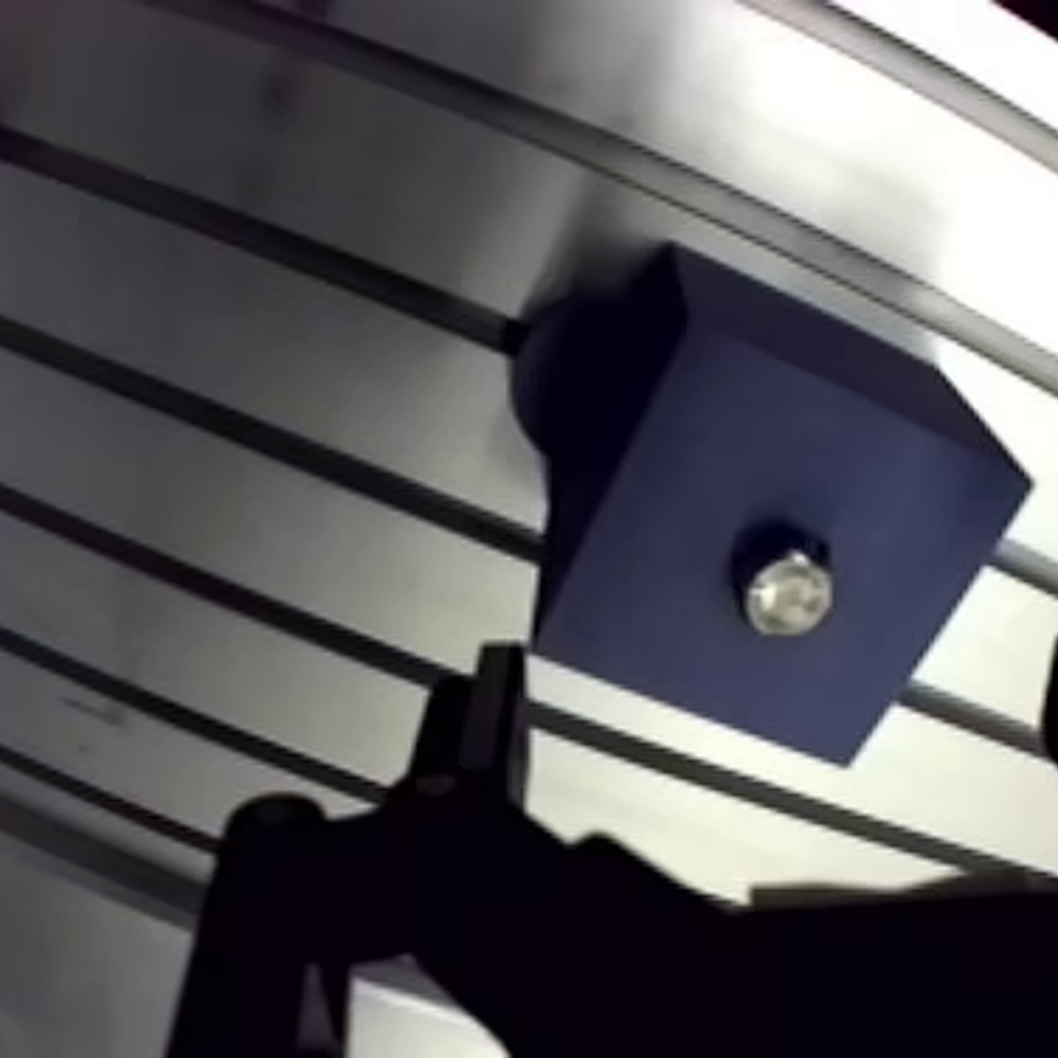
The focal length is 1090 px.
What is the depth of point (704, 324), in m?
0.18
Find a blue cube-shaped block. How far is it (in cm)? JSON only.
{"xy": [735, 423], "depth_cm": 19.0}
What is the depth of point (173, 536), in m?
0.28
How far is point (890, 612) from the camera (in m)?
0.21
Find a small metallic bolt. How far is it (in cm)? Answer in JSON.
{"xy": [789, 589], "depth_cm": 19.9}
